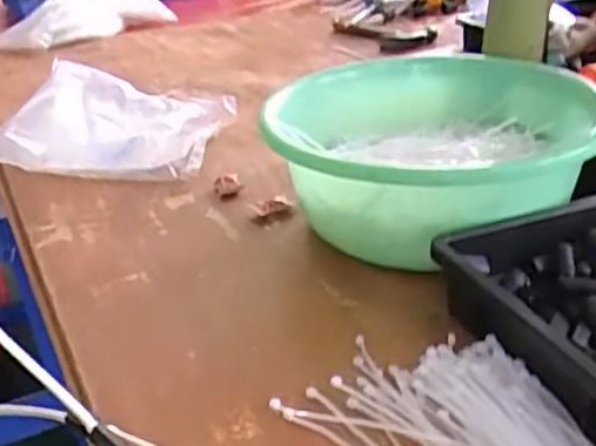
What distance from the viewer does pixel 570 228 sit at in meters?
0.62

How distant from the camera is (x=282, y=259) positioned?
680 mm

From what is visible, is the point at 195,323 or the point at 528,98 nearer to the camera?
the point at 195,323

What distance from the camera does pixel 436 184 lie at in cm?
55.7

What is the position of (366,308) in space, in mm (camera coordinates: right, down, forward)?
(54, 68, 598)

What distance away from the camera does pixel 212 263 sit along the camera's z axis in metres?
0.67

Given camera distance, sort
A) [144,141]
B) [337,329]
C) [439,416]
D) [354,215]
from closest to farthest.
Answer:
[439,416], [337,329], [354,215], [144,141]

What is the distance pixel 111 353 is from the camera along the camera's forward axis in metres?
0.57

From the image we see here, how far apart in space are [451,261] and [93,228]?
14.95 inches

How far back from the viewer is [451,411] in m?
0.48

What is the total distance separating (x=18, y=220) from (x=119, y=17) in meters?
0.84

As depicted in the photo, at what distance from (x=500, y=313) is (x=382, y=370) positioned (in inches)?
3.63

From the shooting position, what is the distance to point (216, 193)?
0.82 meters

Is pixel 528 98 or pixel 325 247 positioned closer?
pixel 325 247

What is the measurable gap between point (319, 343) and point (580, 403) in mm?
195

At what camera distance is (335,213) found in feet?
2.15

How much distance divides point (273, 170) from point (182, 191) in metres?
0.11

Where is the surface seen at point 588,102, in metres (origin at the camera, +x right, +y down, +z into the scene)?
(0.292, -0.121, 0.755)

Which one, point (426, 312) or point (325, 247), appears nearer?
point (426, 312)

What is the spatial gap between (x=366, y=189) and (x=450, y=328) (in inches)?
4.81

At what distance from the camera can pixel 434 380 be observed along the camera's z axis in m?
0.50

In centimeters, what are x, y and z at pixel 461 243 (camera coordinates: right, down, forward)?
(12.5, 1.6, 57.4)

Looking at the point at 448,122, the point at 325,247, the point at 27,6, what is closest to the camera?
the point at 325,247
